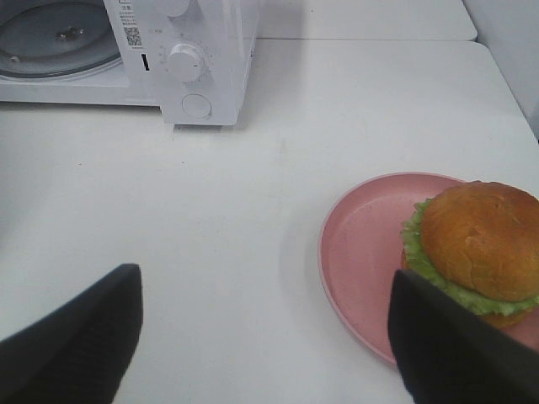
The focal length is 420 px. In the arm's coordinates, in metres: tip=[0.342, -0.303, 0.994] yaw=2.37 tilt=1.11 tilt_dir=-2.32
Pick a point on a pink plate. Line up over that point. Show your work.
Pink plate: pixel (362, 244)
Where the gripper would land: below the image
Gap right in the image: about 0.086 m
Gap up in the image: about 0.171 m
Image right, in the arm's axes = (cos(yaw), sin(yaw)) = (cos(2.37), sin(2.37)) = (-0.717, 0.697)
Image up, in the arm's axes = (-sin(yaw), cos(yaw)) = (-0.697, -0.717)
Move = gap right * image right + gap up * image up = 0.086 * (-0.717, 0.697) + 0.171 * (-0.697, -0.717) = (-0.181, -0.063) m
Goal = tip + move = (0.342, -0.303) + (-0.181, -0.063) = (0.161, -0.366) m
Distance to move = sqrt((-0.181)^2 + (-0.063)^2) = 0.192 m
Lined up already (within 0.02 m)? 0.192 >= 0.02, so no
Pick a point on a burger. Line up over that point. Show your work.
Burger: pixel (479, 244)
Where the gripper would land: below the image
Gap right in the image: about 0.129 m
Gap up in the image: about 0.094 m
Image right, in the arm's axes = (cos(yaw), sin(yaw)) = (cos(2.37), sin(2.37)) = (-0.717, 0.697)
Image up, in the arm's axes = (-sin(yaw), cos(yaw)) = (-0.697, -0.717)
Move = gap right * image right + gap up * image up = 0.129 * (-0.717, 0.697) + 0.094 * (-0.697, -0.717) = (-0.158, 0.023) m
Goal = tip + move = (0.342, -0.303) + (-0.158, 0.023) = (0.184, -0.280) m
Distance to move = sqrt((-0.158)^2 + 0.023^2) = 0.160 m
Lined up already (within 0.02 m)? 0.160 >= 0.02, so no
